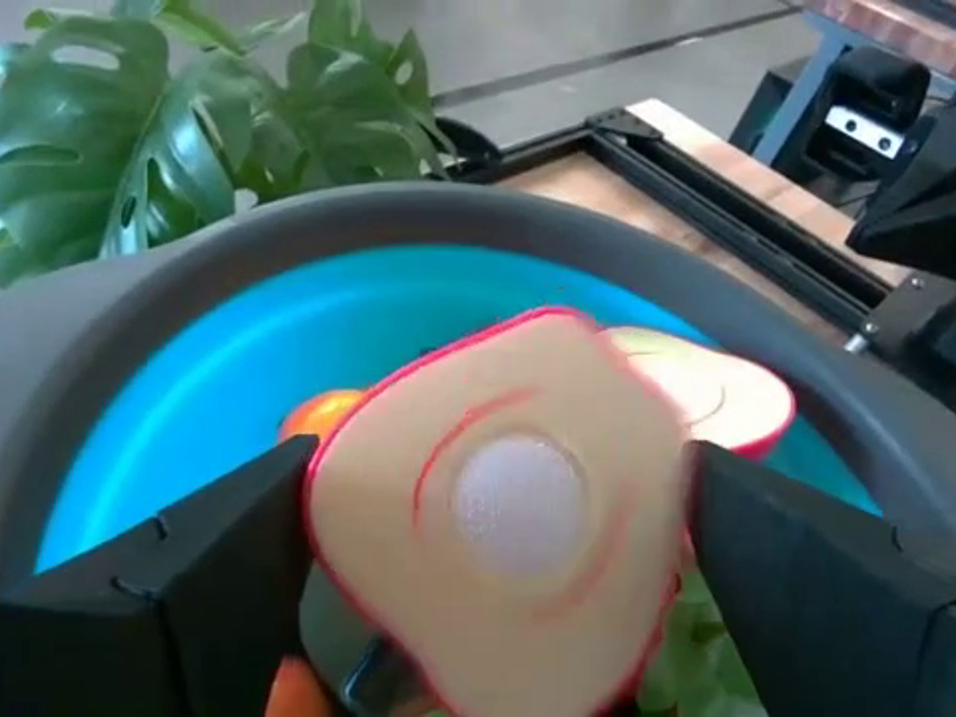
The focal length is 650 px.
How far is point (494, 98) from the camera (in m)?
2.509
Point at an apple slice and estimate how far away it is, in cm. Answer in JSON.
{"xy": [496, 486], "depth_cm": 9.1}
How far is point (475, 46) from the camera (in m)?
2.852
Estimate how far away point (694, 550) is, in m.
0.100
